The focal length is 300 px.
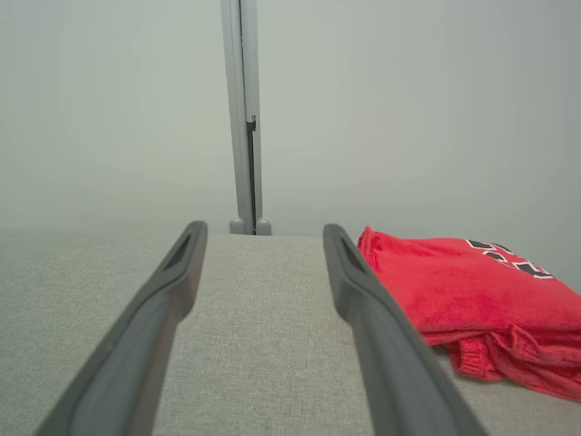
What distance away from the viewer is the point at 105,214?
2.583ft

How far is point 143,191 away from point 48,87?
32.1cm

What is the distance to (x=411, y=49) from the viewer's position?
1.890ft

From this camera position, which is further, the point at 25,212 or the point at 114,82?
the point at 25,212

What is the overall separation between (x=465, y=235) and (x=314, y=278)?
0.539 m

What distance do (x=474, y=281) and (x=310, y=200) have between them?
47.2 cm

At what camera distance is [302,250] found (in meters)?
0.440

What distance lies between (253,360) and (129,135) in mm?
642

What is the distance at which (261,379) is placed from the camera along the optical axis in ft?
0.819

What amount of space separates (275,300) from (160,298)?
0.273 meters

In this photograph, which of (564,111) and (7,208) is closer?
(564,111)

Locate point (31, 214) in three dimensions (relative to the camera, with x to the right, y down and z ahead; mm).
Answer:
(-768, -11, 808)

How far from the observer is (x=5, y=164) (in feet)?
2.436

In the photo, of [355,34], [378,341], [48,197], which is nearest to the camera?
[378,341]

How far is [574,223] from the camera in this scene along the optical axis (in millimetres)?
712

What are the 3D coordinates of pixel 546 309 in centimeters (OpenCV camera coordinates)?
(22.0, 7.9, 26.4)

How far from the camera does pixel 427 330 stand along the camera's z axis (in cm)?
26.3

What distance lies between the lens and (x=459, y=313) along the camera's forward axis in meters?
0.265

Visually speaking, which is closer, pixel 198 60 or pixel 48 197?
pixel 198 60

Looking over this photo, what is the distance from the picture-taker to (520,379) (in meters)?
0.255

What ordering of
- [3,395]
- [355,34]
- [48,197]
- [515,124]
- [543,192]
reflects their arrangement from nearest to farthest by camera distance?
[3,395] < [355,34] < [515,124] < [543,192] < [48,197]

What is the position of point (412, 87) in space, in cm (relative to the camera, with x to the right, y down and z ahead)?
(24.3, -26.2, 60.8)

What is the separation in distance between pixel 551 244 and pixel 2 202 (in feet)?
4.899
